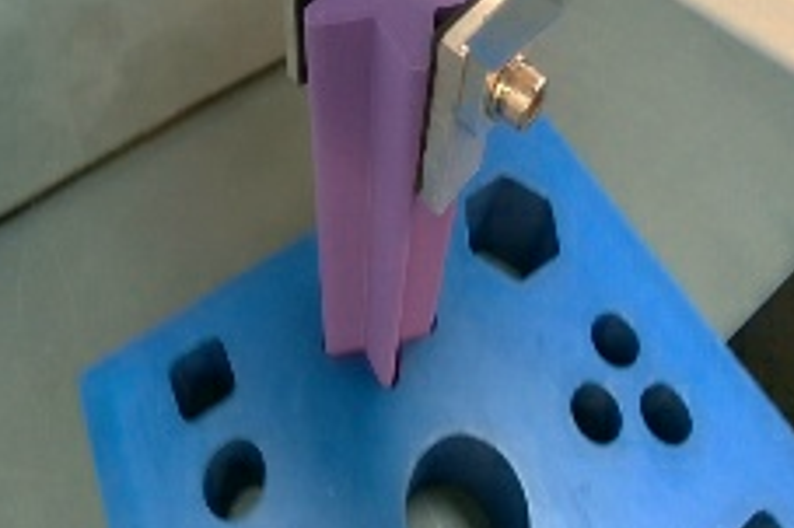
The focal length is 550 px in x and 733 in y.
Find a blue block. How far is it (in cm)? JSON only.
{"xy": [641, 494], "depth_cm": 18.4}
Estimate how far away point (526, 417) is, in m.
0.20
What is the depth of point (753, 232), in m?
0.30
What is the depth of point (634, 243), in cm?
23.3
